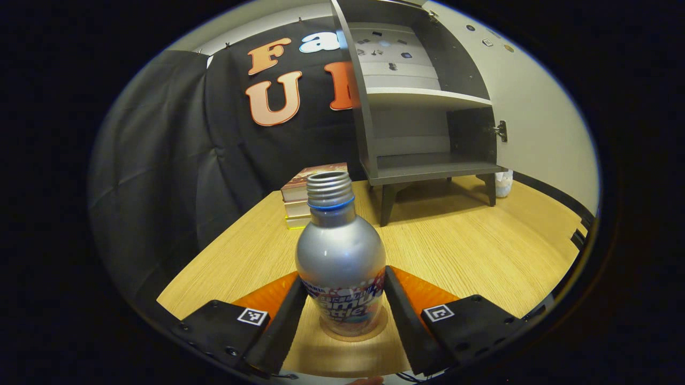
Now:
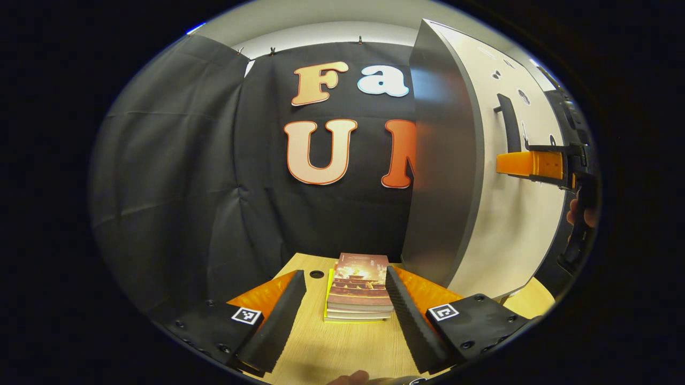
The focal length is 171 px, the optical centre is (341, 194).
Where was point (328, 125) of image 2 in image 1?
[279, 79]
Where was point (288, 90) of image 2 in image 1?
[244, 66]
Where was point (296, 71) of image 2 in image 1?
[249, 53]
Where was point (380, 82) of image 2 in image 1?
[317, 44]
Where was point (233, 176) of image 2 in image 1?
[209, 139]
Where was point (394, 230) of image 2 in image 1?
[354, 149]
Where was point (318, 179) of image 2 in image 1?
[278, 120]
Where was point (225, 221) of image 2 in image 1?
[208, 178]
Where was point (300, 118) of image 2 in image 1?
[257, 82]
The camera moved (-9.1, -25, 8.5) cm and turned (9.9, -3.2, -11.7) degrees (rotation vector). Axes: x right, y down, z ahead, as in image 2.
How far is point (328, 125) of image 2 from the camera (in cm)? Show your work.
Same point in image 1: (279, 79)
Lens distortion: too large to triangulate
Depth by eye: about 67.1 cm
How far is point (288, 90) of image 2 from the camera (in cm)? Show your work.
Same point in image 1: (244, 66)
Lens distortion: too large to triangulate
Depth by eye: about 67.4 cm
